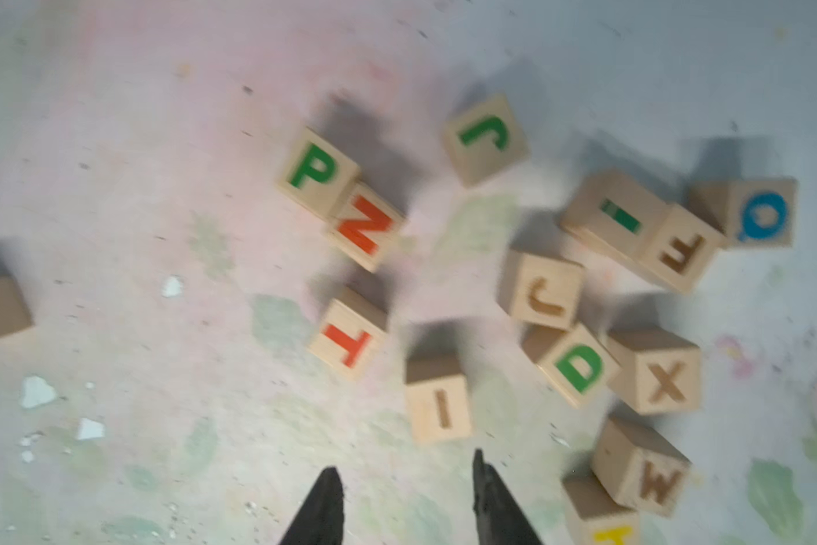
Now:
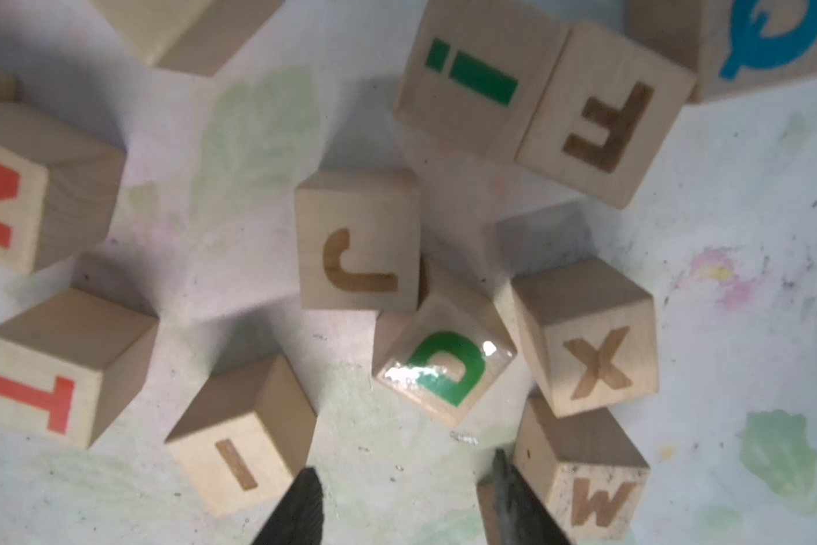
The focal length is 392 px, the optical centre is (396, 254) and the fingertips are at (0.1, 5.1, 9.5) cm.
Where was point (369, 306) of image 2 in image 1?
[546, 321]
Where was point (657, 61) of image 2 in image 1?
[707, 227]
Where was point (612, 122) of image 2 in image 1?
[684, 251]
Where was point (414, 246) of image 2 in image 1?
[576, 295]
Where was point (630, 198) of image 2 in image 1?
[693, 290]
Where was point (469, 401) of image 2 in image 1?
[589, 392]
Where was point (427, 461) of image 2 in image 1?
[531, 454]
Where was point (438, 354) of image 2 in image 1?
[576, 358]
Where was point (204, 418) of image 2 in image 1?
[429, 374]
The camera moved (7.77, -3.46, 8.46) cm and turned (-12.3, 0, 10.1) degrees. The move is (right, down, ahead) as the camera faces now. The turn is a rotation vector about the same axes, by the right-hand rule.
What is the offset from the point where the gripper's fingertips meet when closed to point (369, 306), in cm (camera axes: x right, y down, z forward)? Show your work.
Match in image 1: (546, 321)
Lens distortion: small
Without the rotation = (546, 321) rotated by (12.3, 0, -10.1) degrees = (547, 210)
Parallax in x = 547 − 369 = 178 px
Pixels from centre = 547 − 396 = 151 px
Depth = (focal length × move right − pixels from centre × move ahead) / parallax = (392 × 7.77 − 151 × 8.46) / 178 = (3045.84 − 1277.46) / 178 = 1768.38 / 178 = 9.9 cm
Right of the camera = (x − centre x) × depth / focal length = (369 − 396) × 9.9 / 392 = -0.7 cm
Down from the camera = (y − centre y) × depth / focal length = (306 − 254) × 9.9 / 392 = 1.3 cm
Offset = (right, down, depth) − fingertips = (-0.7, 1.3, 9.9) − (0.1, 5.1, 9.5) = (-0.8, -3.8, 0.4) cm
Is that point where the fingertips would close? no
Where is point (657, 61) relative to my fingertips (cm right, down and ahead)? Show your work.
Match in image 1: (707, 227)
Lens distortion: small
Without the rotation = (707, 227) rotated by (12.3, 0, -10.1) degrees = (706, 82)
Parallax in x = 706 − 657 = 49 px
Pixels from centre = 706 − 396 = 310 px
Depth = (focal length × move right − pixels from centre × move ahead) / parallax = (392 × 7.77 − 310 × 8.46) / 49 = (3045.84 − 2622.6) / 49 = 423.24 / 49 = 8.6 cm
Right of the camera ≈ 5.8 cm
Down from the camera ≈ -4.0 cm
Offset = (right, down, depth) − fingertips = (5.8, -4.0, 8.6) − (0.1, 5.1, 9.5) = (5.7, -9.1, -0.9) cm
Is that point where the fingertips would close? no
